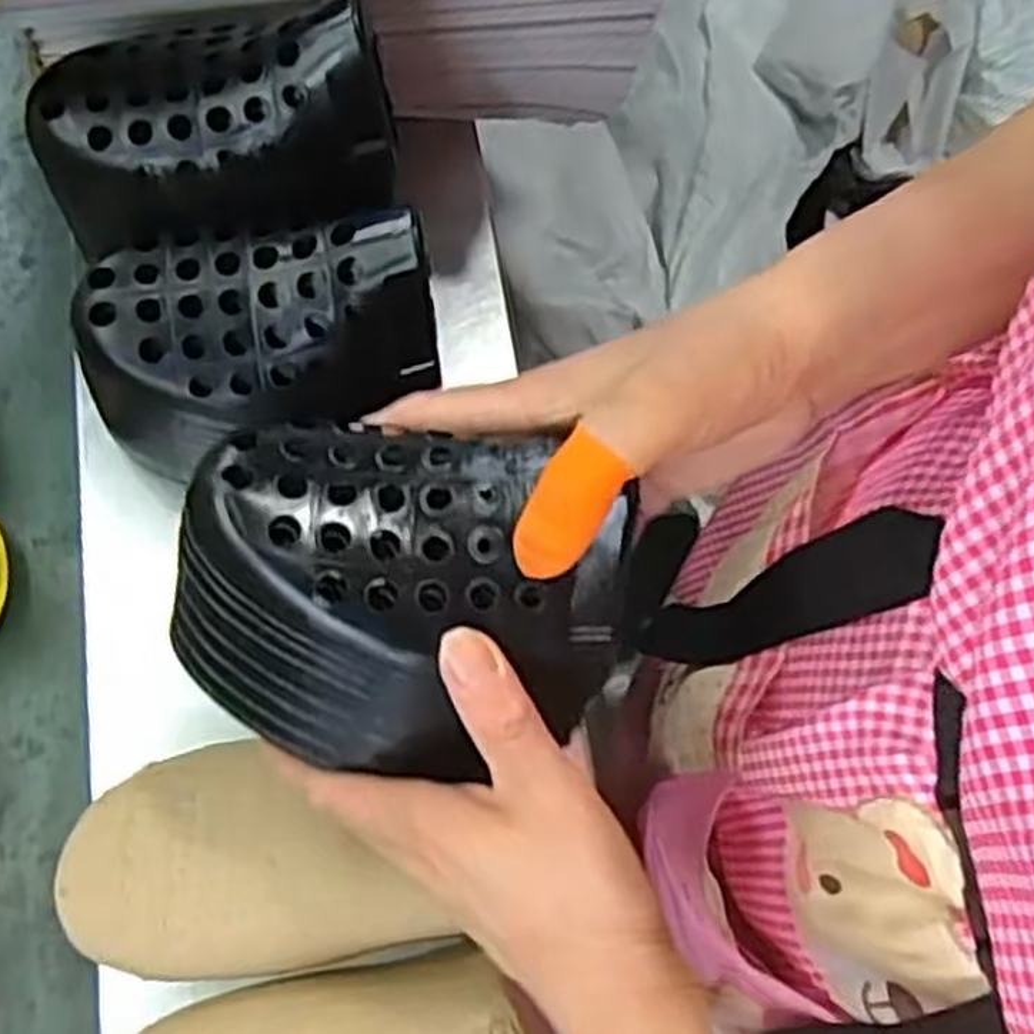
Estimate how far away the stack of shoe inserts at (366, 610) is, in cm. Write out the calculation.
Edges: (173, 602), (623, 602)
Actual size ~ 14.5 cm
Size in pixels = 623 - 173 = 450 px
Focal length ~ 1060 px
Depth = focal length * actual size / size in pixels = 1060 * 14.5 / 450 = 34.2 cm
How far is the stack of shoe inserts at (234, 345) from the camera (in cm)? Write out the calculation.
Edges: (83, 375), (436, 319)
Actual size ~ 15.2 cm
Size in pixels = sqrt((436 - 83)**2 + (375 - 319)**2) = 357 px
Depth = focal length * actual size / size in pixels = 1060 * 15.2 / 357 = 45.1 cm
